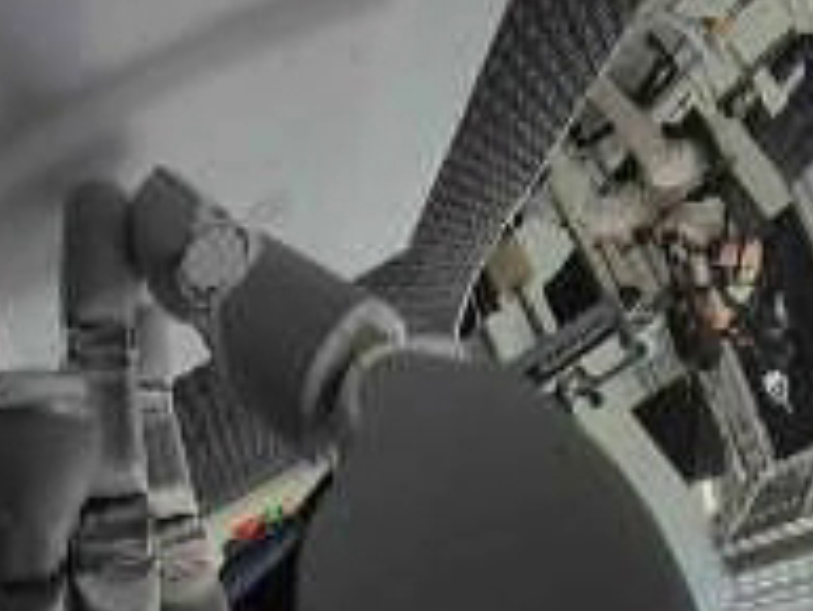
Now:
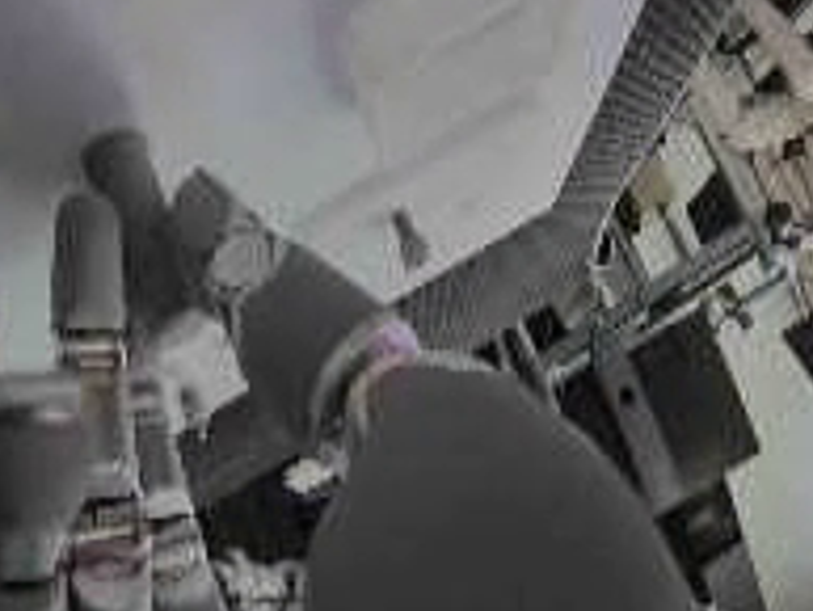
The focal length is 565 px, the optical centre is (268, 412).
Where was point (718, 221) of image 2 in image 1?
[576, 301]
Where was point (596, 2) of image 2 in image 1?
out of view
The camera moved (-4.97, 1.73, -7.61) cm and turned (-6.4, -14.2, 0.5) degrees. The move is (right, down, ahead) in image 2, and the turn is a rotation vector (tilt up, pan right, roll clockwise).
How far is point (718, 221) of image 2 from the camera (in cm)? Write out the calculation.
Match in image 1: (576, 301)
Lens distortion: too large to triangulate
Depth ≈ 108.9 cm
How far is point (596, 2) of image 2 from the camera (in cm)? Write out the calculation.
Match in image 1: out of view, so can't triangulate
Depth ≈ 16.7 cm
